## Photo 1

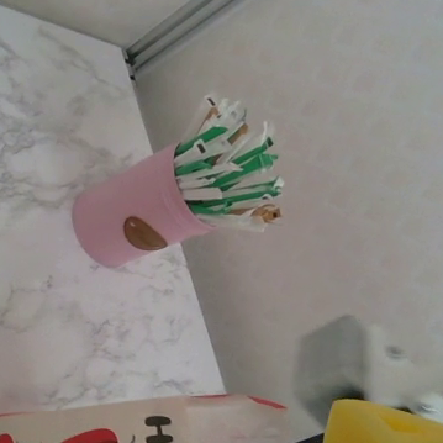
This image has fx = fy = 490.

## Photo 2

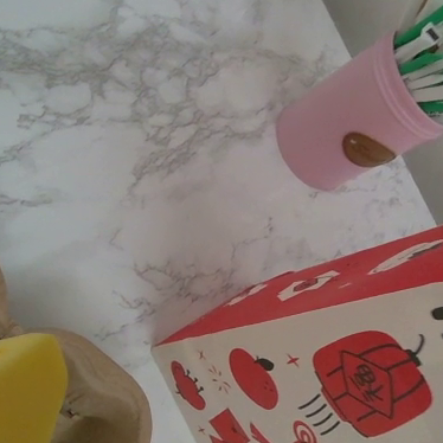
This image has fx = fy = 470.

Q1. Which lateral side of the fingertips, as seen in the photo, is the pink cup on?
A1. right

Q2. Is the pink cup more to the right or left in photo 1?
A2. left

